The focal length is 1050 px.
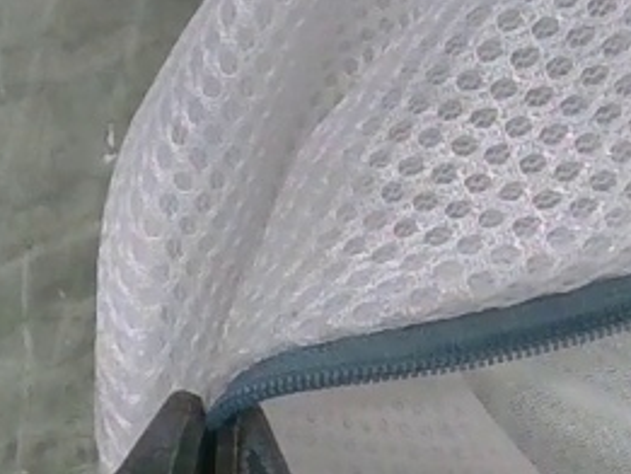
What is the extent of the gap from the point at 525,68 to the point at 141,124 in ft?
0.18

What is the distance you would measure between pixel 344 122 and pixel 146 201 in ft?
0.10

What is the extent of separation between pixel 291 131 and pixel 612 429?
3.69 inches

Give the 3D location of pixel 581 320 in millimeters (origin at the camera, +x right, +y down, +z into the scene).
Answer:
(33, 10, 131)

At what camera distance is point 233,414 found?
0.423ft

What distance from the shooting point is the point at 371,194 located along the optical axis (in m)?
0.14

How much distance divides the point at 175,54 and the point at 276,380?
0.180 feet

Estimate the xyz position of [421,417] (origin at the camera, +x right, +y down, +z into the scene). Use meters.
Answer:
(0.019, 0.032, 0.185)

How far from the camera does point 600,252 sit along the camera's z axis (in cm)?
13.3

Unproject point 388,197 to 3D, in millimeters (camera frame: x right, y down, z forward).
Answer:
(9, -5, 136)

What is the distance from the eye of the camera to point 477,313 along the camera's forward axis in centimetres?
13.3

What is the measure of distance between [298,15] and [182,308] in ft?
0.15

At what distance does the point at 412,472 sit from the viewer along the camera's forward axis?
17.9 centimetres

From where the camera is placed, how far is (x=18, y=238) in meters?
0.18

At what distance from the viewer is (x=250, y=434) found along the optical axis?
12.0 cm

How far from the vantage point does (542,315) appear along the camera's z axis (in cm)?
13.1

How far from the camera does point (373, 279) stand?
133mm
